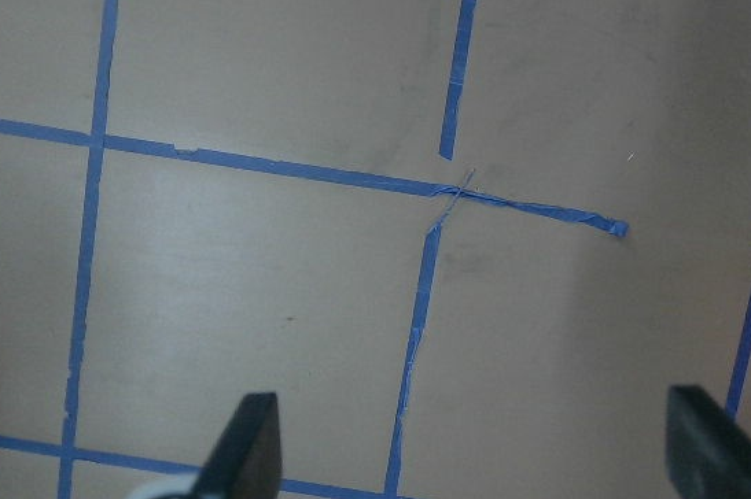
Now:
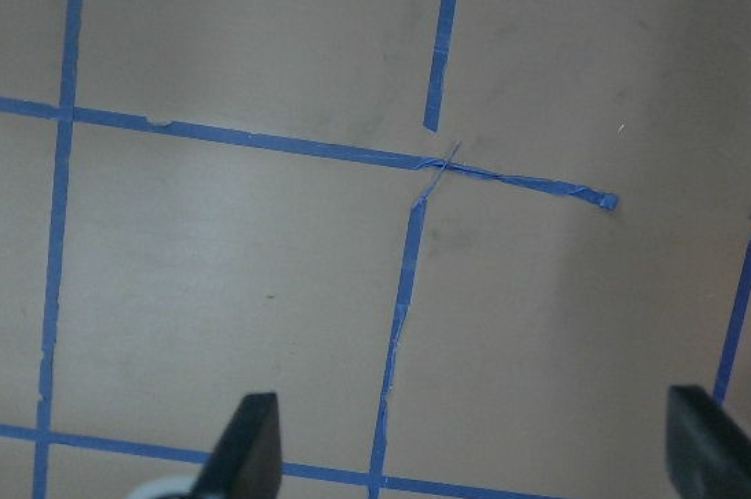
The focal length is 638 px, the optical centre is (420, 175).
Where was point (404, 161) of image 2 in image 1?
[420, 188]
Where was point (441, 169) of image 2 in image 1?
[455, 196]
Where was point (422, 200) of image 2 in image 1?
[437, 226]
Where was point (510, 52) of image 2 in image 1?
[522, 84]
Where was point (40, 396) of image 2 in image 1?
[66, 414]
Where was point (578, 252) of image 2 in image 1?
[589, 278]
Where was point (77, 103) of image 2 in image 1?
[108, 131]
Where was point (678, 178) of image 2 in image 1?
[687, 206]
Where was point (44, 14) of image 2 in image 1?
[79, 47]
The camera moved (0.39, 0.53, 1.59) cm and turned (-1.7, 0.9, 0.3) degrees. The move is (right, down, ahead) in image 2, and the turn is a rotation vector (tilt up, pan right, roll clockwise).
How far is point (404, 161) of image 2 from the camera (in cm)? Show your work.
In image 1: (420, 188)
Lens distortion: small
Corrected for the turn = (420, 188) rotated by (1.7, -0.9, -0.3) degrees = (410, 169)
Parallax in y = 169 - 161 = 8 px, too small to triangulate
Depth by eye ≈ 43.5 cm
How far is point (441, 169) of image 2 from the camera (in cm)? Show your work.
In image 1: (455, 196)
Lens distortion: small
Corrected for the turn = (455, 196) rotated by (1.7, -0.9, -0.3) degrees = (445, 177)
Parallax in y = 177 - 169 = 8 px, too small to triangulate
Depth by eye ≈ 43.6 cm
